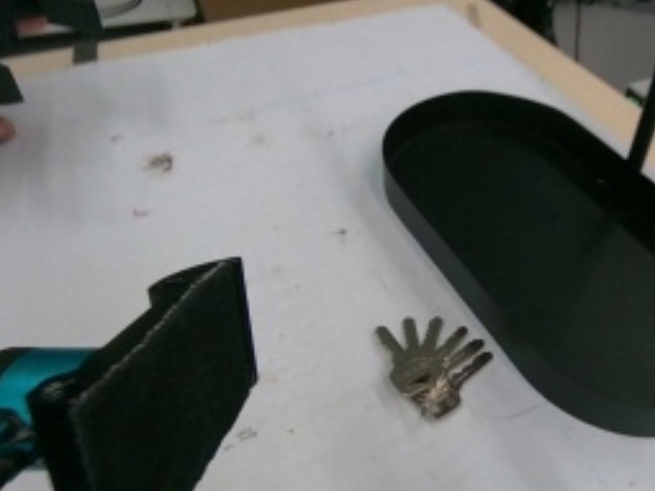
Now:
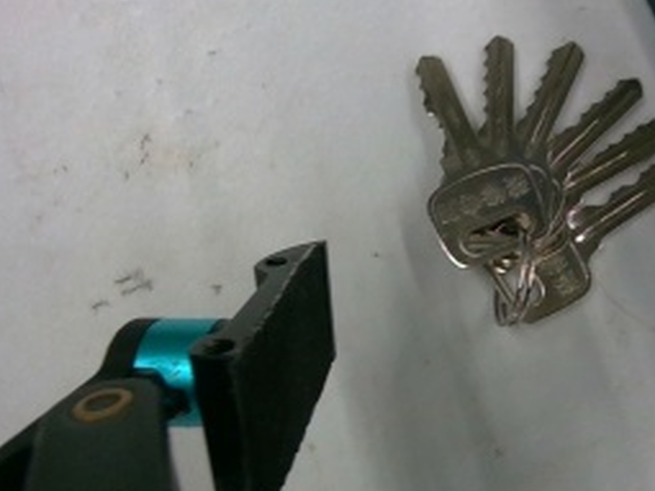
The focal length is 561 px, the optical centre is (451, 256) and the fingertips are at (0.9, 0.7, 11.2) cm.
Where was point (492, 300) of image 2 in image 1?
[420, 413]
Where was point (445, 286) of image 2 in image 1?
[398, 412]
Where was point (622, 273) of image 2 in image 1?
[473, 397]
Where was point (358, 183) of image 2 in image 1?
[354, 377]
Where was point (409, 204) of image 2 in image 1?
[378, 383]
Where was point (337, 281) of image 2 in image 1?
[350, 418]
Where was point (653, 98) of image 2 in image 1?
[472, 333]
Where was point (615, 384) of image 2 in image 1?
[480, 439]
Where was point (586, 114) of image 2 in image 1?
[447, 340]
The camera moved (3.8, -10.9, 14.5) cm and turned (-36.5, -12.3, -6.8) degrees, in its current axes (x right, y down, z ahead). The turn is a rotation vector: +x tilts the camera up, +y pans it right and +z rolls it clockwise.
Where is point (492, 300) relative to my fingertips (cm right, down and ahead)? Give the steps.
Match in image 1: (420, 413)
Lens distortion: small
Without the rotation = (420, 413) rotated by (36.5, 12.3, 6.8) degrees = (550, 44)
Shift in y = 44 - 300 = -256 px
Pixels from centre = 44 - 256 = -212 px
Depth = (focal length · move down - pixels from centre · move ahead) / shift = (561 · (-10.9) - (-212) · 14.5) / (-256) = (-6114.9 - (-3074)) / (-256) = -3040.9 / (-256) = 11.9 cm
Right of the camera = (x - centre x) · depth / focal length = (492 - 451) · 11.9 / 561 = 0.9 cm
Down from the camera = (y - centre y) · depth / focal length = (300 - 256) · 11.9 / 561 = 0.9 cm
From the fingertips = (right, down, depth) - fingertips = (0.9, 0.9, 11.9) - (0.9, 0.7, 11.2) = (0.0, 0.2, 0.7) cm
Between the fingers? maybe
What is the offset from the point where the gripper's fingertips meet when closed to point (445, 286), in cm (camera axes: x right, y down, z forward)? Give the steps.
Match in image 1: (398, 412)
Lens distortion: small
Without the rotation = (398, 412) rotated by (36.5, 12.3, 6.8) degrees = (527, 40)
Shift in y = 40 - 286 = -246 px
Pixels from centre = 40 - 256 = -216 px
Depth = (focal length · move down - pixels from centre · move ahead) / shift = (561 · (-10.9) - (-216) · 14.5) / (-246) = (-6114.9 - (-3132)) / (-246) = -2982.9 / (-246) = 12.1 cm
Right of the camera = (x - centre x) · depth / focal length = (445 - 451) · 12.1 / 561 = -0.1 cm
Down from the camera = (y - centre y) · depth / focal length = (286 - 256) · 12.1 / 561 = 0.6 cm
From the fingertips = (right, down, depth) - fingertips = (-0.1, 0.6, 12.1) - (0.9, 0.7, 11.2) = (-1.0, -0.1, 0.9) cm
Between the fingers? maybe
